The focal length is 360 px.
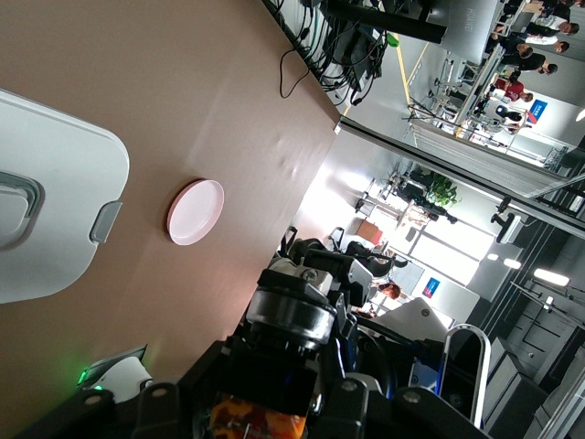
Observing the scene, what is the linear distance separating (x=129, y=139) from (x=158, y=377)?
0.88m

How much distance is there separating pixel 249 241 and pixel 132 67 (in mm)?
784

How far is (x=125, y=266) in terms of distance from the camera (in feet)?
2.61

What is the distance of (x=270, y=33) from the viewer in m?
0.83

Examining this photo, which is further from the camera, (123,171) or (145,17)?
(145,17)

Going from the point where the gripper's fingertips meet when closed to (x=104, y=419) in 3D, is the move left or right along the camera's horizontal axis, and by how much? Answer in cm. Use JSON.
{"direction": "left", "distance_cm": 4.5}

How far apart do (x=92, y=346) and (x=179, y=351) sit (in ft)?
1.45

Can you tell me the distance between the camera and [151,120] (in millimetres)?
664

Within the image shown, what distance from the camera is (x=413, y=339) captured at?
271mm

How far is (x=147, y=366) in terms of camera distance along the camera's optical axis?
3.579 feet

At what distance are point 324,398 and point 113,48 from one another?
60.5 centimetres

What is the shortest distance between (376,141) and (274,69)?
2.044 ft

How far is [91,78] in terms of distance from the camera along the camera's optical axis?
21.05 inches

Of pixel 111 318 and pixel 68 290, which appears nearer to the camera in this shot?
pixel 68 290

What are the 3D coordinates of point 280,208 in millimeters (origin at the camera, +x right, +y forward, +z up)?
(-63, 1391, 56)

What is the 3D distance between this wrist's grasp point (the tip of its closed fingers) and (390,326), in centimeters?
16.7

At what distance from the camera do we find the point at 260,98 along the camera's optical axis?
92.8 cm

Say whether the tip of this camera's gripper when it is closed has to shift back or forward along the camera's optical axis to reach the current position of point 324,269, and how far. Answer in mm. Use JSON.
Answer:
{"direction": "forward", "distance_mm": 19}

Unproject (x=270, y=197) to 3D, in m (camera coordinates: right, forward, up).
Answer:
(-0.092, 1.260, 0.093)

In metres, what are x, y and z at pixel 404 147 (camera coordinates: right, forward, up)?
(0.420, 1.369, 0.292)

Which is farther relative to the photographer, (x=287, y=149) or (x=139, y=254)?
(x=287, y=149)

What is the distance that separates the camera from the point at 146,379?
3.016ft

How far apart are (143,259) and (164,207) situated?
138mm

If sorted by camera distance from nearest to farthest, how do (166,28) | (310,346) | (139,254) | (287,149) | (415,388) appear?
(415,388), (310,346), (166,28), (139,254), (287,149)

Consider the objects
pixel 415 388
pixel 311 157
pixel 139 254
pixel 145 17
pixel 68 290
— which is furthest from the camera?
pixel 311 157

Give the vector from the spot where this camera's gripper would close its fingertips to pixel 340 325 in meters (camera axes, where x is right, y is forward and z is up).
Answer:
(0.033, 0.019, 0.010)

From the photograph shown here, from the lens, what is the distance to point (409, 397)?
0.349 feet
